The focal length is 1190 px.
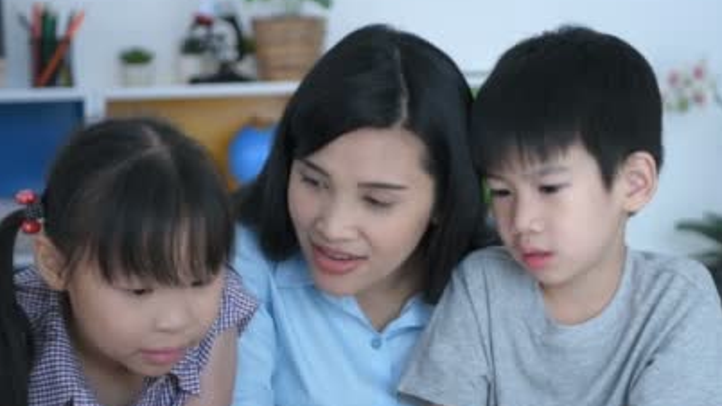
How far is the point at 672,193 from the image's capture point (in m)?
3.25

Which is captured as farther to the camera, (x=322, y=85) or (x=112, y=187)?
(x=322, y=85)

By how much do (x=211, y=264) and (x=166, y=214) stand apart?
6 centimetres

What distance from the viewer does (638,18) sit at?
3.22 m

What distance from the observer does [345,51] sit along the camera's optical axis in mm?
1327

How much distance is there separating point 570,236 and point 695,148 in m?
2.15

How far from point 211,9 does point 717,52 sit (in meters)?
1.38

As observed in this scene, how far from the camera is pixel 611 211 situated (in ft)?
4.13

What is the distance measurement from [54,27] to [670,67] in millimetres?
1623

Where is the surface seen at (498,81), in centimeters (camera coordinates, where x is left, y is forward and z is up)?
(-15, 129, 13)

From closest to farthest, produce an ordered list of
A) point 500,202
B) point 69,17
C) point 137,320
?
1. point 137,320
2. point 500,202
3. point 69,17

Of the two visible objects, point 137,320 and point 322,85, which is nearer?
point 137,320

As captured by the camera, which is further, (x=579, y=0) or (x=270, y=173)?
(x=579, y=0)

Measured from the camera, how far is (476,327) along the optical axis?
128 centimetres

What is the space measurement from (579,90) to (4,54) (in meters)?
2.04

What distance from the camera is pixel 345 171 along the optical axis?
127 centimetres

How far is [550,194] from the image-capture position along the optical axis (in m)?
1.23

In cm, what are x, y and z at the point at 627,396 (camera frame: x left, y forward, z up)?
(-28, 124, -20)

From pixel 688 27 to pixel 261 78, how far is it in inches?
46.7

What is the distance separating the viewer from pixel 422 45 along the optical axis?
4.41ft

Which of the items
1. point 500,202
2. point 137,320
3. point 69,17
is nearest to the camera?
point 137,320

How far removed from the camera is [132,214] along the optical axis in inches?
42.0

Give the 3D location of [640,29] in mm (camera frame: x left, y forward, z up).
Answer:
(-762, 3221, 473)
